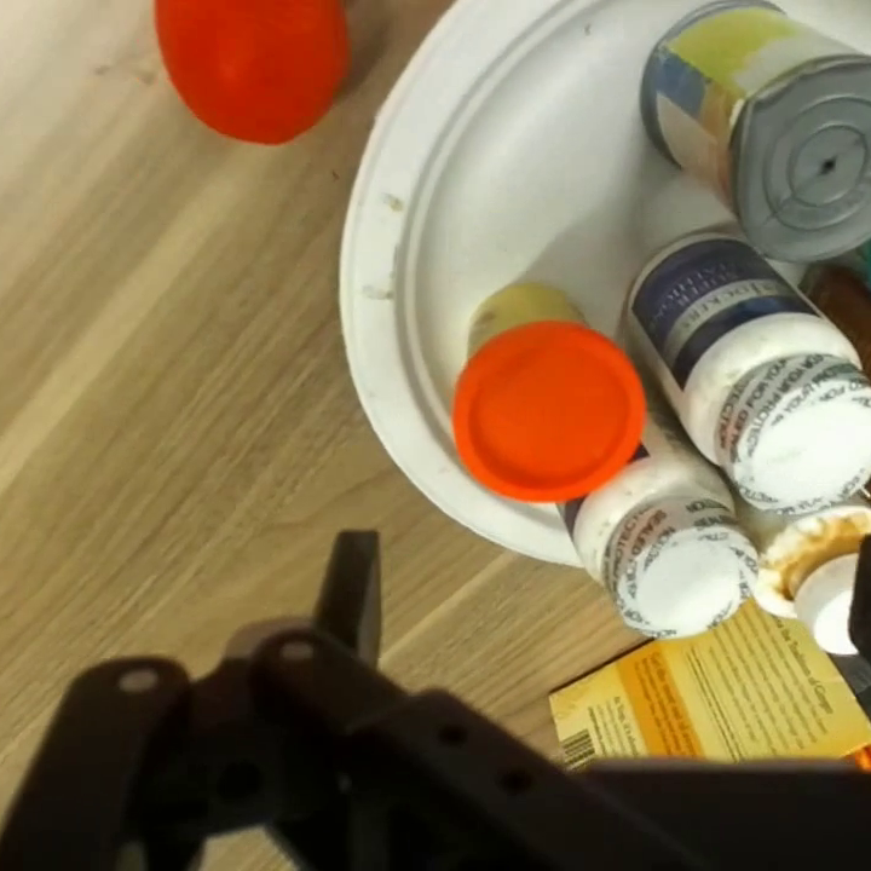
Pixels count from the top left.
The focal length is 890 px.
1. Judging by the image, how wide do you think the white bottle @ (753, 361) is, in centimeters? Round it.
About 4 centimeters.
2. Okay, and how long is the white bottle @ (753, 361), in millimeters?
About 83 millimeters.
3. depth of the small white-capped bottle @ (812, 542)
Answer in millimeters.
About 228 millimeters.
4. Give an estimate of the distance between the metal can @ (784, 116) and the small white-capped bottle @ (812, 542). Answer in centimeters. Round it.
About 11 centimeters.
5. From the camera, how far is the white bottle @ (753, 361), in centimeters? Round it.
About 21 centimeters.
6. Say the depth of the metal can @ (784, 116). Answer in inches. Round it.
About 7 inches.
